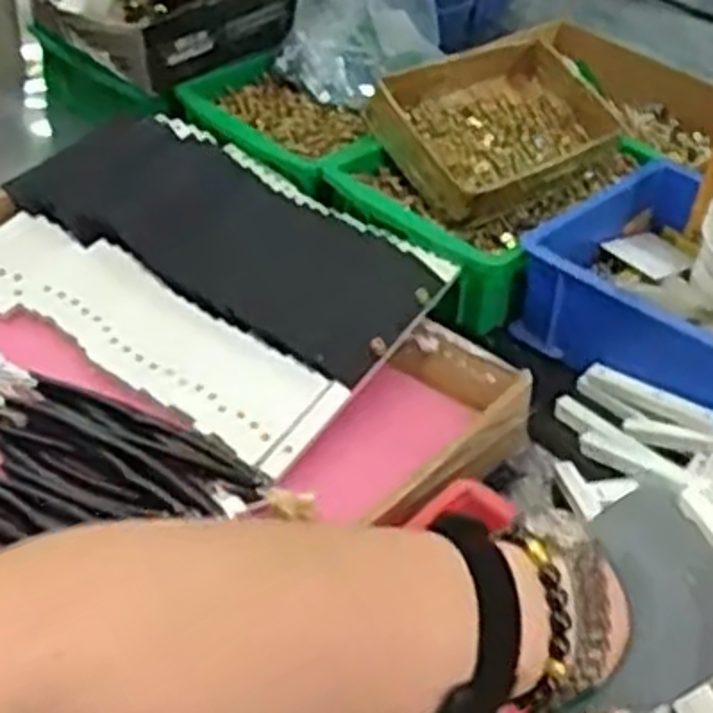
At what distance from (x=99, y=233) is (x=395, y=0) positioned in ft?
1.085

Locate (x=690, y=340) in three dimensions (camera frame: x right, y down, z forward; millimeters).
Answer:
(218, -11, 665)

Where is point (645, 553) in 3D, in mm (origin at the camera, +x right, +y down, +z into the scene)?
(121, 81, 439)

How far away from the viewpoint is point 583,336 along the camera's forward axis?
28.49 inches

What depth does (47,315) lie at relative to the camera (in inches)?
30.32

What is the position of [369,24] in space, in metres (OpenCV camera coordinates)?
(0.011, -0.307, 0.928)

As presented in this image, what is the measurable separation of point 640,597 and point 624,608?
0.46 inches

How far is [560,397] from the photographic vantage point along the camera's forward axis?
72.0 cm

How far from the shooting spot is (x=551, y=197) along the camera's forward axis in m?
0.834

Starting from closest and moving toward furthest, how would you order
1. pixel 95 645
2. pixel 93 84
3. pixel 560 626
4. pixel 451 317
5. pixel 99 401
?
pixel 95 645
pixel 560 626
pixel 99 401
pixel 451 317
pixel 93 84

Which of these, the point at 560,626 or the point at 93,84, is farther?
the point at 93,84

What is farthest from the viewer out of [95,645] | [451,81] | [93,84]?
[93,84]

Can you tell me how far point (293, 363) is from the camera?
0.699m

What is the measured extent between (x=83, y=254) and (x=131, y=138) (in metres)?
0.138

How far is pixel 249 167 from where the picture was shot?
2.832ft

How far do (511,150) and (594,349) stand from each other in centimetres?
20.9

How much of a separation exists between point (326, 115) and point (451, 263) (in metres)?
0.247

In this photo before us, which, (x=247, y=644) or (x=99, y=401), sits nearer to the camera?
(x=247, y=644)

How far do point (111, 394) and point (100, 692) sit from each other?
0.402m

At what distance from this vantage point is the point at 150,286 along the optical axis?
2.498 feet

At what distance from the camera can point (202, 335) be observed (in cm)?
73.0

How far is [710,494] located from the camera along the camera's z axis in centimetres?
61.9

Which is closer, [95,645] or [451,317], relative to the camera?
[95,645]
